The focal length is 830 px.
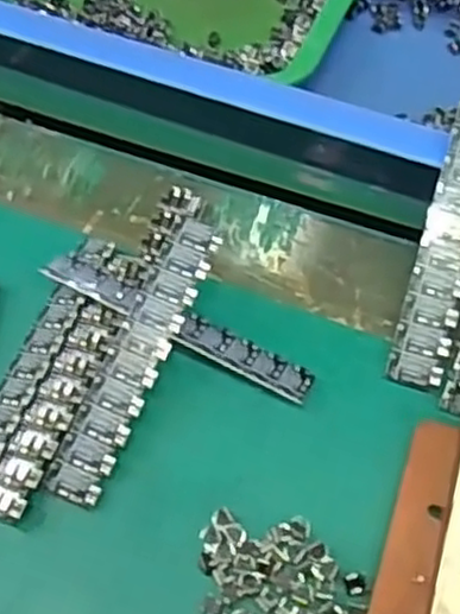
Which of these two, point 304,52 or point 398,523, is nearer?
point 398,523

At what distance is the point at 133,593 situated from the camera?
0.926 ft

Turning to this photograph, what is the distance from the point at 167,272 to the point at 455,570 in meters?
0.14

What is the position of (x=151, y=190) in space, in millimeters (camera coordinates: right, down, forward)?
(-34, -51, 363)

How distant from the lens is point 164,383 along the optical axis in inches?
11.95

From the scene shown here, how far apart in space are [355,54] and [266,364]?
6.64 inches

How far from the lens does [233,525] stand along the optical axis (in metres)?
0.28

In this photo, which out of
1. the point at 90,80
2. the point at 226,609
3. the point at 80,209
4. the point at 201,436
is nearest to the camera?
the point at 226,609

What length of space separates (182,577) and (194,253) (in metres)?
0.11

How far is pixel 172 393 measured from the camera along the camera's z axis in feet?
1.00

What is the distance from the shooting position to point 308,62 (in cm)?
36.3

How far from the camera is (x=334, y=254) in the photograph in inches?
13.33

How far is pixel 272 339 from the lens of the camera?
319 millimetres

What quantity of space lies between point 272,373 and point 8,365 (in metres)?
0.10

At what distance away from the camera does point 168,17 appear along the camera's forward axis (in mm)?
404

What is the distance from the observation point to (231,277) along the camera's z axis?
338mm

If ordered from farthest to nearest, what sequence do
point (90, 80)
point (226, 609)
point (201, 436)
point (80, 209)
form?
point (90, 80), point (80, 209), point (201, 436), point (226, 609)

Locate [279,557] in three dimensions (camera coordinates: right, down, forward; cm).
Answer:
(1.7, 8.2, 27.9)

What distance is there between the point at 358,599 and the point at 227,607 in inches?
1.65

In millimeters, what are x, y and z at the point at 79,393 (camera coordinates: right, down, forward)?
(-55, 32, 310)

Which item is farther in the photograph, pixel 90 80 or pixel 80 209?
pixel 90 80

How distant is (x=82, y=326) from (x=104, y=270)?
2.3 centimetres
